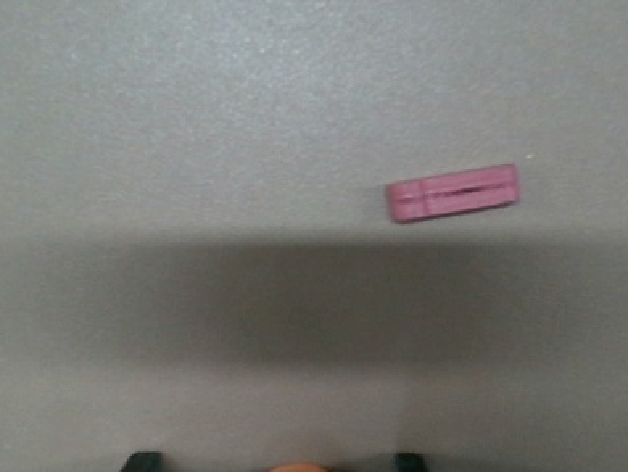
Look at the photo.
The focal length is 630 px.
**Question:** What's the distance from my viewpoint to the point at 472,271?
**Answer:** The depth is 0.143 metres.

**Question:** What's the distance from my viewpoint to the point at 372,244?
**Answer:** The depth is 0.142 metres.

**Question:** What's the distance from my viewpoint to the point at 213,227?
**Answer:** The depth is 0.142 metres.

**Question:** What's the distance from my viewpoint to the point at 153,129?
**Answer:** The depth is 0.140 metres.

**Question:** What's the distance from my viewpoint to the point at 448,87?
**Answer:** The depth is 0.138 metres.

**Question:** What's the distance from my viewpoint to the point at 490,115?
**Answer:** The depth is 0.139 metres.

